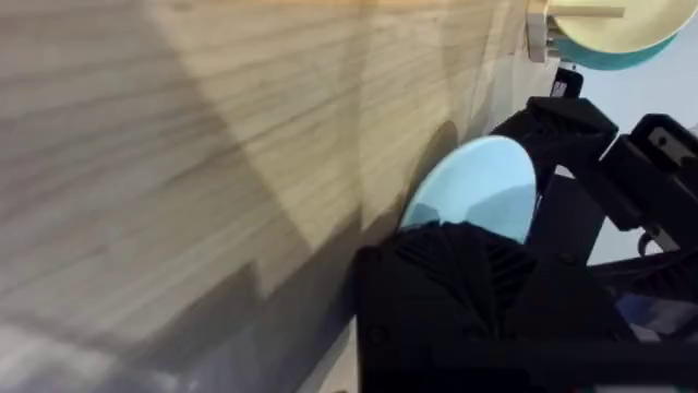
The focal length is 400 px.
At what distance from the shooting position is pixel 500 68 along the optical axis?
303mm

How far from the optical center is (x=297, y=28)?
8.7 cm

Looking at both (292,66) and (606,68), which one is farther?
(606,68)

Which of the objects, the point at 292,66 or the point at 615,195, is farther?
the point at 615,195

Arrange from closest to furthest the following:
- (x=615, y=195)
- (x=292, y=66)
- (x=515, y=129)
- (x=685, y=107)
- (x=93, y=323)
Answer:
(x=93, y=323), (x=292, y=66), (x=515, y=129), (x=615, y=195), (x=685, y=107)

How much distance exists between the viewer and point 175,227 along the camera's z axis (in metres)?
0.07

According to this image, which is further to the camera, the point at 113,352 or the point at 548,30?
the point at 548,30

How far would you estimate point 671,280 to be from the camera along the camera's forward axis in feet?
0.78

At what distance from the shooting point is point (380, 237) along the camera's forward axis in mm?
190

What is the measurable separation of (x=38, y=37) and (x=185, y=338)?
6.1 centimetres

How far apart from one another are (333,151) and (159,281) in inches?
2.36

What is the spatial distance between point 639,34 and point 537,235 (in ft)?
7.24

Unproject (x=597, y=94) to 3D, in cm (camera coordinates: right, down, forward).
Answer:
(141.6, -59.7, 223.8)

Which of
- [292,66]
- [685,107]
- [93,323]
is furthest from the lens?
[685,107]

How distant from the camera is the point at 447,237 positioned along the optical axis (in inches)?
6.42

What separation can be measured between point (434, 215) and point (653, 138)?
19.7cm

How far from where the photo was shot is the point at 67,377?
6.3 cm

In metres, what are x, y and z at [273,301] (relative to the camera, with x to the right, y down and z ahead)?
(-0.020, 0.028, 0.111)

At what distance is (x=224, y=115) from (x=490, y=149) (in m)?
0.16

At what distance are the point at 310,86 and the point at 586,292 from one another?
0.371ft

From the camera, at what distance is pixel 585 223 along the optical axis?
7.279 ft

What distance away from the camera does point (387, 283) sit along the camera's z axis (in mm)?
140

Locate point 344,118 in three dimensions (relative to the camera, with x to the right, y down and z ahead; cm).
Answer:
(-0.1, -2.4, 11.6)
